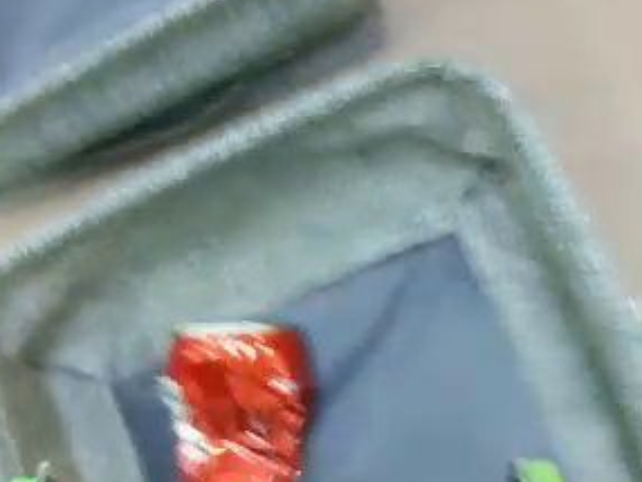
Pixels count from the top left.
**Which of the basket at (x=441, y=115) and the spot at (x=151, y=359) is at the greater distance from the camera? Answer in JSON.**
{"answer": "spot at (x=151, y=359)"}

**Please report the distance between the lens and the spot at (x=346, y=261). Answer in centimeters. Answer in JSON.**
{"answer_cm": 33.4}

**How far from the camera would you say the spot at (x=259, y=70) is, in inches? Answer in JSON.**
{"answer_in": 13.7}

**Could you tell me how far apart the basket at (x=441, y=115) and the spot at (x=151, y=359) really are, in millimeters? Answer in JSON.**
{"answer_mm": 158}

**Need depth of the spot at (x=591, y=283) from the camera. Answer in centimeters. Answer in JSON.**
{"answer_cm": 25.6}

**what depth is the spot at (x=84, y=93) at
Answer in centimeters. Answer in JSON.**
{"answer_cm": 30.2}

